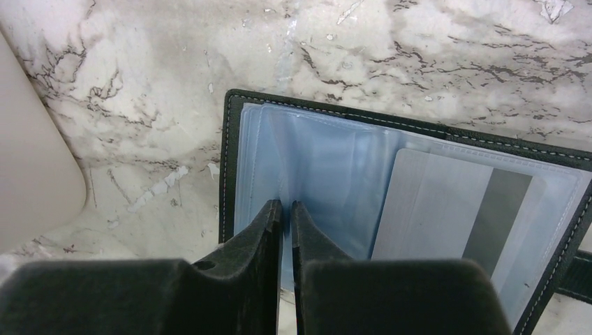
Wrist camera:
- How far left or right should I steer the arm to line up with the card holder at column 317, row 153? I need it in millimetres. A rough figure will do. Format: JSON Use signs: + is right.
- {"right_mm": 14}
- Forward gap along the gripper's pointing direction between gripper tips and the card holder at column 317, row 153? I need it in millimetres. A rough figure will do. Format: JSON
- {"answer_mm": 16}
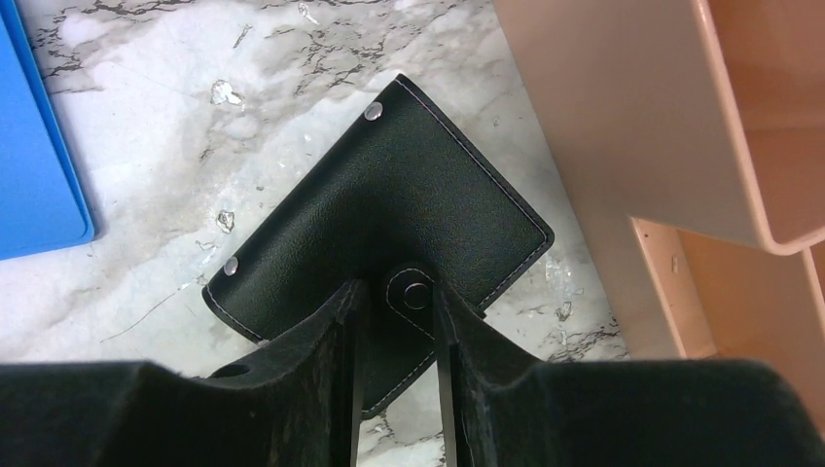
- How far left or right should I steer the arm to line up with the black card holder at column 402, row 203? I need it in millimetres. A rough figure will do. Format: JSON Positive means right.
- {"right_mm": 1}
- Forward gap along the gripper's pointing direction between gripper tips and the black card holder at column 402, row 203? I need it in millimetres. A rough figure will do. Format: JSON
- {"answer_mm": 21}
